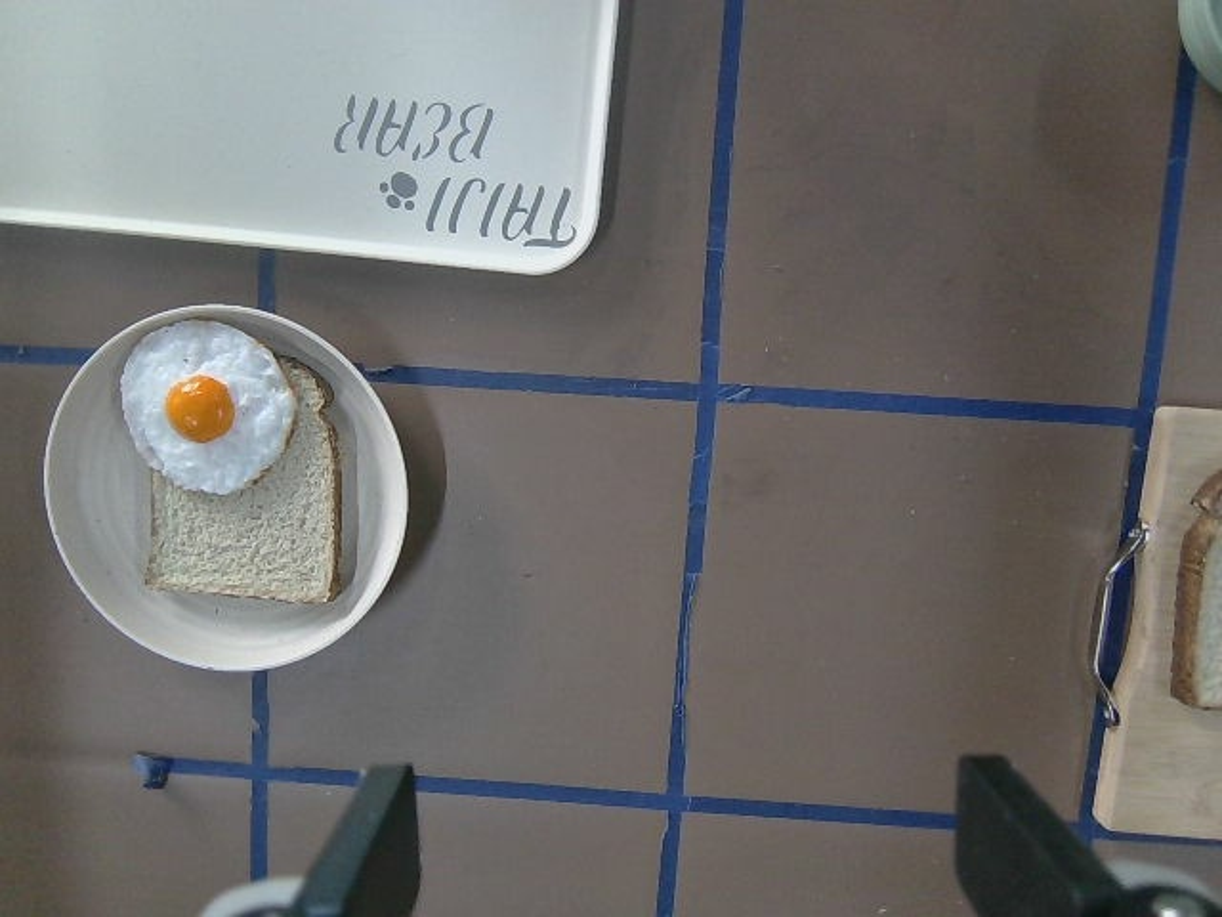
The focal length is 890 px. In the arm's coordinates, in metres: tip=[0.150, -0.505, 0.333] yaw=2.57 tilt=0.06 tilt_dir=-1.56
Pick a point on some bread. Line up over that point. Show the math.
Bread: pixel (1194, 572)
Where the gripper would land: (657, 524)
Gap right in the picture ~ 0.280 m
Gap up in the picture ~ -0.027 m
Picture right, in the arm's axes = (cos(yaw), sin(yaw)) = (cos(2.57), sin(2.57)) = (-0.841, 0.541)
Picture up, in the arm's axes = (-sin(yaw), cos(yaw)) = (-0.541, -0.841)
Move = gap right * picture right + gap up * picture up = 0.280 * (-0.841, 0.541) + (-0.027) * (-0.541, -0.841) = (-0.221, 0.174) m
New position = tip + move = (0.150, -0.505) + (-0.221, 0.174) = (-0.071, -0.331) m
Length of the move = sqrt((-0.221)**2 + 0.174**2) = 0.281 m
Lined up before the move (within 0.02 m)? 0.281 >= 0.02, so no
